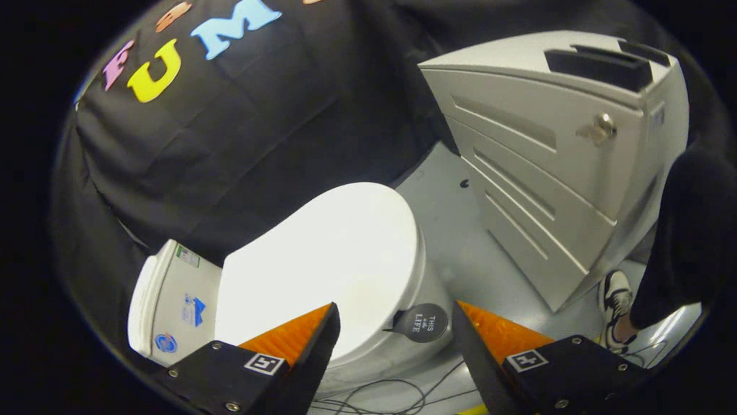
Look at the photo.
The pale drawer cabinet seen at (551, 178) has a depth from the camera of 18 cm.
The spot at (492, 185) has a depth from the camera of 35 cm.
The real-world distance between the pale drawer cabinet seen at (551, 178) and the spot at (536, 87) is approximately 11 cm.
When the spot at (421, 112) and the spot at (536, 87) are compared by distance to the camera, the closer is the spot at (536, 87).
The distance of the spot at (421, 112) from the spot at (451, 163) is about 40 cm.
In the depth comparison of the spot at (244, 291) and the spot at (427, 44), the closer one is the spot at (244, 291).
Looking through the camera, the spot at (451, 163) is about 85 cm away.
